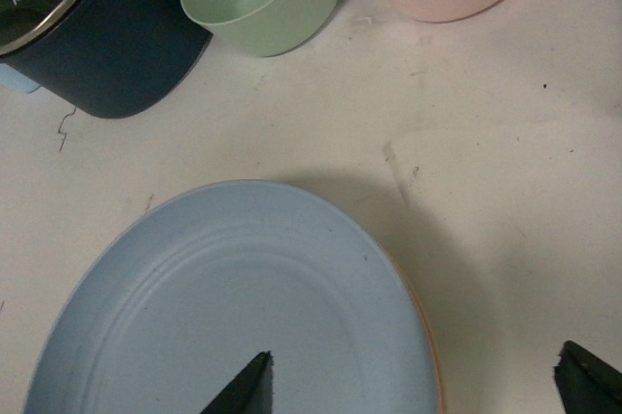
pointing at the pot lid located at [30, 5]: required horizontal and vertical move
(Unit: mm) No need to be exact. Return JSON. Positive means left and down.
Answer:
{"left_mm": 222, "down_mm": -67}
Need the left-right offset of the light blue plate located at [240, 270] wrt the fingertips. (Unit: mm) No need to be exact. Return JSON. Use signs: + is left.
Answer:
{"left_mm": 77}
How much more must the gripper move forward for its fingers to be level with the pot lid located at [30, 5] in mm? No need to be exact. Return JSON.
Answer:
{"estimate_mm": 254}
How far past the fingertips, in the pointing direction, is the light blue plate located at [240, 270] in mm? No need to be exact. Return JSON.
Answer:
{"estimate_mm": 143}
